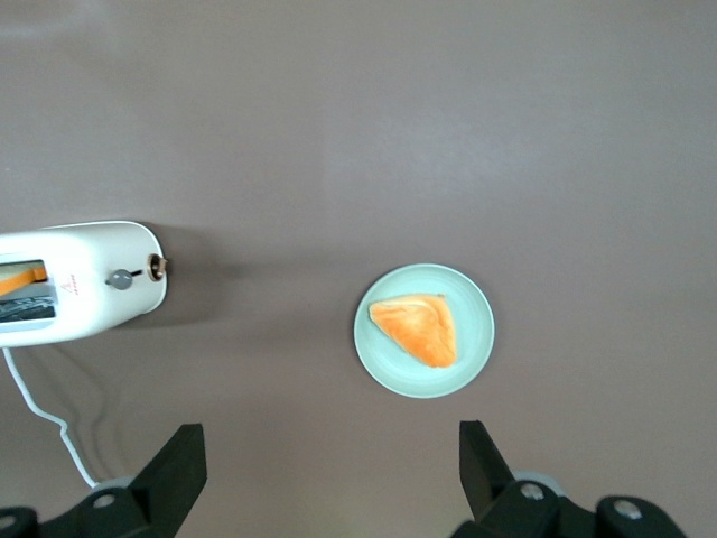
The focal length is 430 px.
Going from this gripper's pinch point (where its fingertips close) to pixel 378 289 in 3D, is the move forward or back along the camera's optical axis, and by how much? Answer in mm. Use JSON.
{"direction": "forward", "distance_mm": 465}

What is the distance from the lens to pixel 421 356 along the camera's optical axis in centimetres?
61.2

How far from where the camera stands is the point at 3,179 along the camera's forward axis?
62.2cm

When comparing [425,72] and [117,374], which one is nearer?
[425,72]

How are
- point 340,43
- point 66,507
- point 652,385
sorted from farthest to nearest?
point 66,507 > point 652,385 > point 340,43

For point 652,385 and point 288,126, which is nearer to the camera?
point 288,126

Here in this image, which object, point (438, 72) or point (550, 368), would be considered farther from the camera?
point (550, 368)

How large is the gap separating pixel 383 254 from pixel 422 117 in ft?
0.650

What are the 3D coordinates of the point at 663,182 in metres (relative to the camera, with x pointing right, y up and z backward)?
(0.419, 0.123, -0.596)

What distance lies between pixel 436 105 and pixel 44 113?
552mm

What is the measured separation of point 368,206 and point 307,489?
1.507 ft

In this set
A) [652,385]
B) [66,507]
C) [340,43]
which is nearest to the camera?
[340,43]

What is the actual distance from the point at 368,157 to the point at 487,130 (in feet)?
0.554

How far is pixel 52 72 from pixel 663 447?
3.467 feet

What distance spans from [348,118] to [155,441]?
22.93 inches

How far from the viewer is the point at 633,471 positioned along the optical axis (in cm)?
66.9

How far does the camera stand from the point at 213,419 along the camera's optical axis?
675 millimetres

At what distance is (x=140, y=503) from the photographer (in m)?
0.102

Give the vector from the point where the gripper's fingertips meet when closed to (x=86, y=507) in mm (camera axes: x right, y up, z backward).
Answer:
(-49, 3, 64)

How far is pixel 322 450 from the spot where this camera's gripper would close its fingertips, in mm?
575

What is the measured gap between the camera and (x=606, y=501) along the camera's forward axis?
0.309 feet

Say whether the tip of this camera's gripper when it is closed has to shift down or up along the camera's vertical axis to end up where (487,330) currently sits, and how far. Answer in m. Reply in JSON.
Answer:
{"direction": "down", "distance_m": 0.034}

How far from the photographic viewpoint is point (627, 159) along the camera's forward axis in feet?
1.945

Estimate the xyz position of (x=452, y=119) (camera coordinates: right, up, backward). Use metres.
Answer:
(0.121, 0.207, -0.591)

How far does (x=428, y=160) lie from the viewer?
601 millimetres

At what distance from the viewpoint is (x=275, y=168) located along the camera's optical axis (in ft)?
1.996

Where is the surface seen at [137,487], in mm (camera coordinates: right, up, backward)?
(-55, -53, -104)
